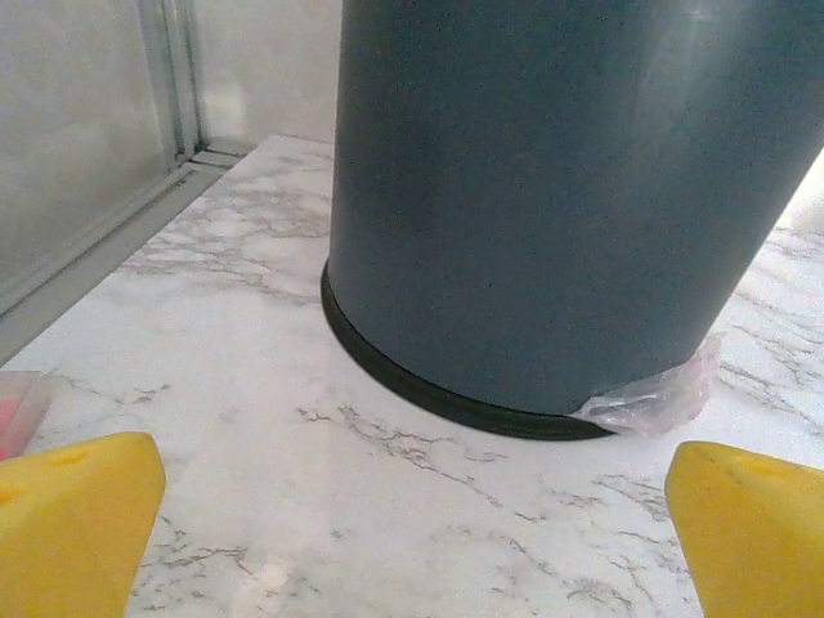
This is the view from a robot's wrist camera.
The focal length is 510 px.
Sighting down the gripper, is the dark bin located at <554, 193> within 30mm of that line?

no

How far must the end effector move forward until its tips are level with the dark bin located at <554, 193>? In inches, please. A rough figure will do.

4in

